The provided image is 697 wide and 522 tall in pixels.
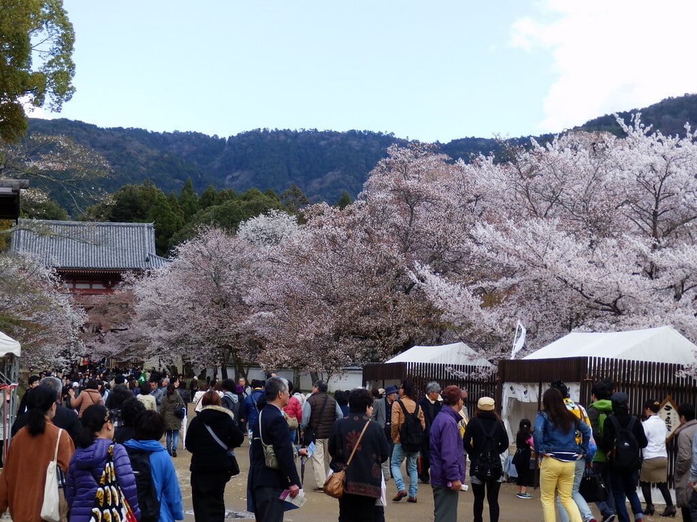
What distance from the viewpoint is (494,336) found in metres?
17.6

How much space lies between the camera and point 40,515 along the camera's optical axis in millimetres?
4949

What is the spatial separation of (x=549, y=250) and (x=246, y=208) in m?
42.5

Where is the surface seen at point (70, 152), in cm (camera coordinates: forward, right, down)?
(1481, -558, -218)

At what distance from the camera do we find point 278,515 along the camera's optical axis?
602 centimetres

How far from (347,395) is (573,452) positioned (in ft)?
16.4

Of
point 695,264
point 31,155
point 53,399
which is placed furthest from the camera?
point 31,155

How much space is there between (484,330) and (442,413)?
32.0 ft

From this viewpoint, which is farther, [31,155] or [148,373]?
[148,373]

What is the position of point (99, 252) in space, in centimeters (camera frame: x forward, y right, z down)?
(5434, -1835, -63)

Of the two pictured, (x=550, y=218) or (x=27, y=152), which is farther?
(x=550, y=218)

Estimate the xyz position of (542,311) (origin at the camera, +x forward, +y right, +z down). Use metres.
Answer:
(16.09, 4.22, 1.10)

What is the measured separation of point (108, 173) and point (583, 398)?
10.7m

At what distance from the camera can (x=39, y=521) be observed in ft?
16.3

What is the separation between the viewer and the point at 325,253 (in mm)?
23438

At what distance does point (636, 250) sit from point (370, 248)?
9.24 meters

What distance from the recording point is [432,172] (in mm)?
26406

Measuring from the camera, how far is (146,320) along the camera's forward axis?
3938 centimetres

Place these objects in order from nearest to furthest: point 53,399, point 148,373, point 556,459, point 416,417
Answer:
point 53,399 → point 556,459 → point 416,417 → point 148,373

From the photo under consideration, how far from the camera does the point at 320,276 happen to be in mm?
23359

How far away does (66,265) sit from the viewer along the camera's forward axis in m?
52.5

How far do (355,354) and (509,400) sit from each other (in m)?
9.51

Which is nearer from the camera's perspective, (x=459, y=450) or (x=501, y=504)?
(x=459, y=450)
